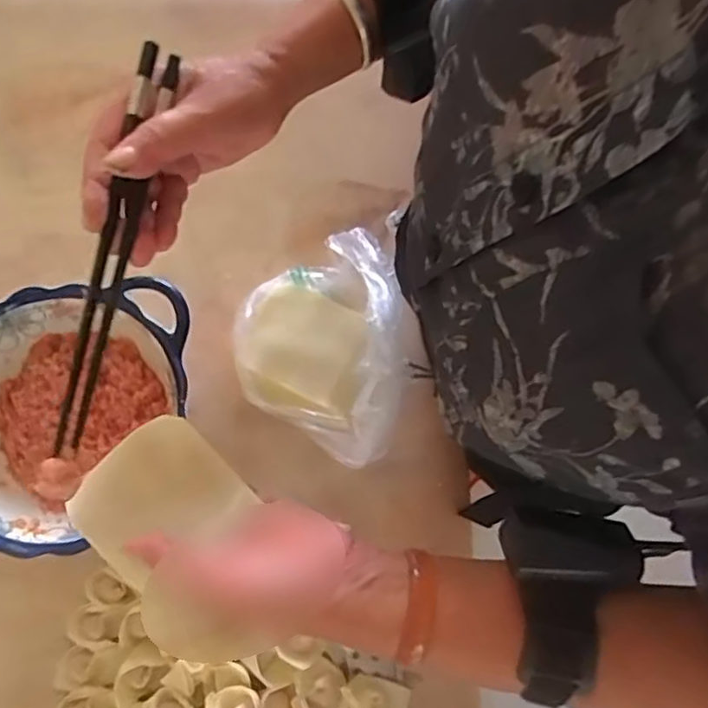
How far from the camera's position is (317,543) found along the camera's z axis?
1.230 feet

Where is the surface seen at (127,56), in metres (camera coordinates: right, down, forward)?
(-0.216, -0.284, 0.630)

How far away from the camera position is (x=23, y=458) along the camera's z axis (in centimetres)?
54.0

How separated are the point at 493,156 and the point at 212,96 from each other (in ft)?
0.55

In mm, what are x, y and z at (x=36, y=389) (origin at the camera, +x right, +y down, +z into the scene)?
(-256, 29, 539)

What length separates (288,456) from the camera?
569mm

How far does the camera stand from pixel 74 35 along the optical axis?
0.64 meters

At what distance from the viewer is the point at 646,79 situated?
215 mm

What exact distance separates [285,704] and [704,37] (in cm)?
51.4

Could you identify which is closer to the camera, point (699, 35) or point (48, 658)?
point (699, 35)

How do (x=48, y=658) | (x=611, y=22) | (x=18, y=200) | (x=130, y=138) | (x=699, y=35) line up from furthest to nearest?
(x=18, y=200) > (x=48, y=658) > (x=130, y=138) > (x=611, y=22) > (x=699, y=35)

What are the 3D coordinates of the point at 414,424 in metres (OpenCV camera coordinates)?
(0.052, 0.061, 0.576)

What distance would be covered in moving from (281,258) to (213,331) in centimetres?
9.1

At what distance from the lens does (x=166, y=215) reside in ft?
1.26

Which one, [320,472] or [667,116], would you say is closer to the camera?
[667,116]

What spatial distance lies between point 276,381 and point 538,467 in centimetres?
28.1

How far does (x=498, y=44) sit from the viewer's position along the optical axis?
0.25 m

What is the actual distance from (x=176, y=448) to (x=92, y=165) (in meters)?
0.17

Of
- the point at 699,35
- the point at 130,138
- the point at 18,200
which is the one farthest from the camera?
the point at 18,200

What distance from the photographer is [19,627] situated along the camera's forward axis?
534 mm

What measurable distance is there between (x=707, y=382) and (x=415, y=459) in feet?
1.20

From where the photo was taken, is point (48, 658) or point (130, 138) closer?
point (130, 138)

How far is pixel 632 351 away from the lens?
0.758 ft
